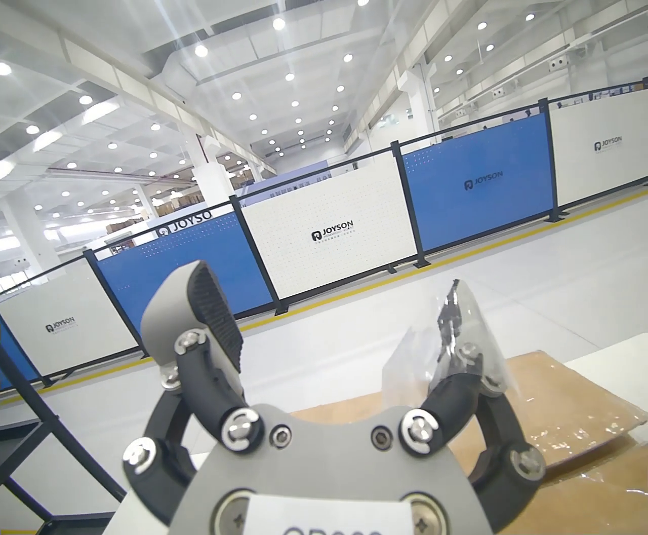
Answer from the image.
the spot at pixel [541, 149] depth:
83 in.
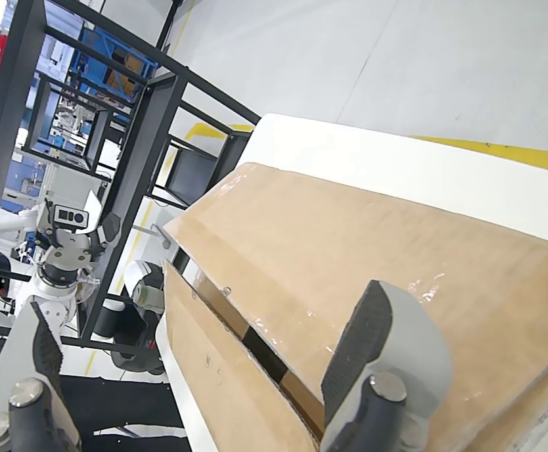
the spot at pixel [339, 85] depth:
60 in.
